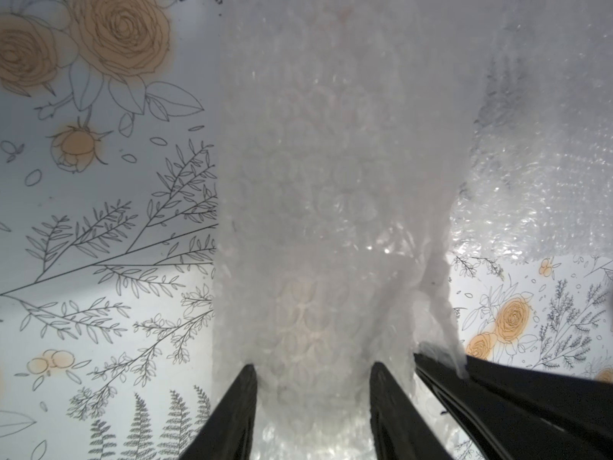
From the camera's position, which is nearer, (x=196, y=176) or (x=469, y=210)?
(x=196, y=176)

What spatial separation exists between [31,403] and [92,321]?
4.8 cm

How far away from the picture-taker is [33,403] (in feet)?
0.436

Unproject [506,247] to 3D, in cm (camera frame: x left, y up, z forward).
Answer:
(-15.9, -1.3, 20.4)

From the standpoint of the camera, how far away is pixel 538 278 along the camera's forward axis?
0.227 meters

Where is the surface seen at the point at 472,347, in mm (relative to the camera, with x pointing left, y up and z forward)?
(-140, -93, 217)

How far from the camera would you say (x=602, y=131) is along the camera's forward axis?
0.709 feet

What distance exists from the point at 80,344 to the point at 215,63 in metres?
0.151

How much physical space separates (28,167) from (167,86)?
0.070 m

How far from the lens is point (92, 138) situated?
0.398 feet

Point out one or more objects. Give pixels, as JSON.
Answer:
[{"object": "bubble wrap roll", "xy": [328, 200]}]

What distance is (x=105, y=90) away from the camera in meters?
0.120

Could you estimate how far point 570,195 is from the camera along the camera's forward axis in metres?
0.216

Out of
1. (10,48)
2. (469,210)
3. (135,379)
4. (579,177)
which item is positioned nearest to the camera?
(10,48)

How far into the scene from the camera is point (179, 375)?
15.1 centimetres

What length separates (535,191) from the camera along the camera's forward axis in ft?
0.669

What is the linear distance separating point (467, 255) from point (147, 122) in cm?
22.4

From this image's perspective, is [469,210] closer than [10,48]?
No
